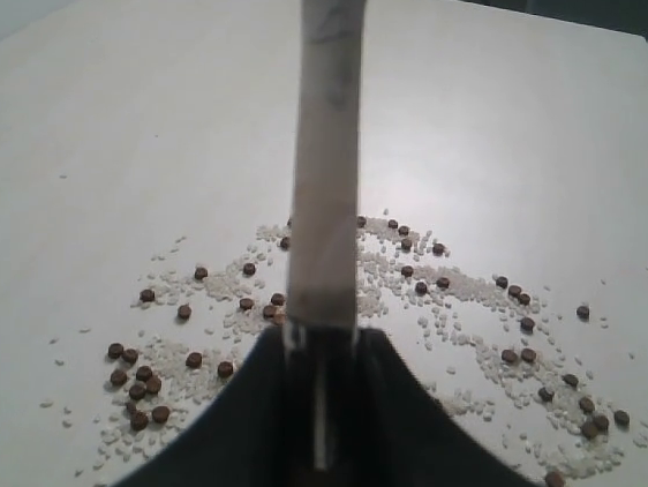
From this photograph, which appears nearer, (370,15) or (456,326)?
(456,326)

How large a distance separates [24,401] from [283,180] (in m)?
0.22

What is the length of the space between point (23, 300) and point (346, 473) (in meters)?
0.27

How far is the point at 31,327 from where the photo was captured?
29.2 cm

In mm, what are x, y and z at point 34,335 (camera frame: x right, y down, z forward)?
(-145, 46, 288)

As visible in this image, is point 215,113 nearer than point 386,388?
No

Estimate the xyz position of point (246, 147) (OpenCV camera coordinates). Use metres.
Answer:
(-0.061, -0.076, 0.442)

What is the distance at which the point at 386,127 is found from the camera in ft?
1.63

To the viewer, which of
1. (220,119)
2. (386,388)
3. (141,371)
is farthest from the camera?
(220,119)

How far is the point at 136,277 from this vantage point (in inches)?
12.80

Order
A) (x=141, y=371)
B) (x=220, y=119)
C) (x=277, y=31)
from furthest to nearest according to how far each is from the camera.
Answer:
(x=277, y=31) > (x=220, y=119) > (x=141, y=371)

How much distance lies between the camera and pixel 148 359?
11.23 inches

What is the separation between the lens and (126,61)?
0.53 m

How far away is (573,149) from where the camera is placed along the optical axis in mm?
507

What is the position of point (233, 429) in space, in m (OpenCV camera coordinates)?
(-0.012, 0.025, 0.079)

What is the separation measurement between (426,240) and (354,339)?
29.3cm

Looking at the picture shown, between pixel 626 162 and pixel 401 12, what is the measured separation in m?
0.37

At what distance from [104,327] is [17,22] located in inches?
16.03

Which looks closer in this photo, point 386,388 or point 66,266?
point 386,388

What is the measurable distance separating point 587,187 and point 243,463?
1.492 ft

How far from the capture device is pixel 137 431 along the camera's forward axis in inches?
10.11

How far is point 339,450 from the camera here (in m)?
0.09

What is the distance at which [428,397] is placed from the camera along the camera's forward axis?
3.53 inches
